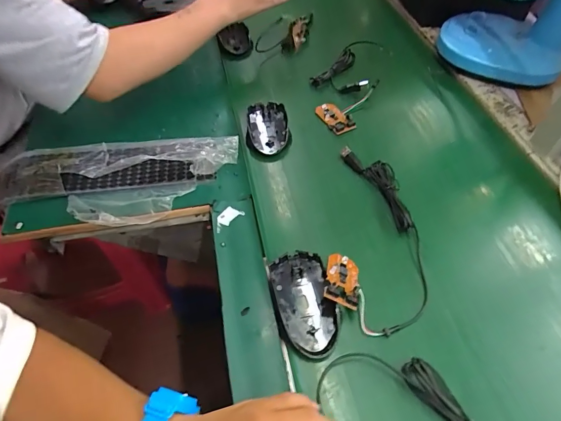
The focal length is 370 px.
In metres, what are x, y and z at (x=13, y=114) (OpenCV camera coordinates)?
(-0.438, -0.158, 0.617)

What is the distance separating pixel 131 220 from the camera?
45.2 centimetres

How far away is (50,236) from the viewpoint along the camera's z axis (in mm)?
454

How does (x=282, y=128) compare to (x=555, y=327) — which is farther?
(x=282, y=128)

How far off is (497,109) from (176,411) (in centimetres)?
62.6

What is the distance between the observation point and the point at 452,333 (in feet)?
1.40

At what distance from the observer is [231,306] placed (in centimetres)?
39.0

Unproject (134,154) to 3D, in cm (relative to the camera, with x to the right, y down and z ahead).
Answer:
(-19.8, -7.6, 50.9)

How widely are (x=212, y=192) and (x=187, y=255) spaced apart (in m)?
0.16

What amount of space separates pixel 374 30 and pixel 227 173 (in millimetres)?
925

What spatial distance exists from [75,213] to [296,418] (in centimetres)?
33.0

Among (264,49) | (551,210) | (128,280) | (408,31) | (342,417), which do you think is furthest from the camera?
(128,280)

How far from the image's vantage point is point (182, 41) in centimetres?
57.6

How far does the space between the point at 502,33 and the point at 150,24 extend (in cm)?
60.6

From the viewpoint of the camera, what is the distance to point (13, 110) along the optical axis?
2.004 ft

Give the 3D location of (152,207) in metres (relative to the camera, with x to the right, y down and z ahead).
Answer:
(-0.158, -0.003, 0.461)

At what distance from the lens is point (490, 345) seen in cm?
40.3

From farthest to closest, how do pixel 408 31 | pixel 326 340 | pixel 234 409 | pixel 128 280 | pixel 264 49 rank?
pixel 128 280, pixel 408 31, pixel 264 49, pixel 326 340, pixel 234 409

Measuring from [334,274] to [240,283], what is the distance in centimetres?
10.3

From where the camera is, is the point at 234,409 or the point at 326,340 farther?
the point at 326,340

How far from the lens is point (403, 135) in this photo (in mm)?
647

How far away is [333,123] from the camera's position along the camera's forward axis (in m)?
0.58

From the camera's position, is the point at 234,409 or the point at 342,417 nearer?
the point at 234,409
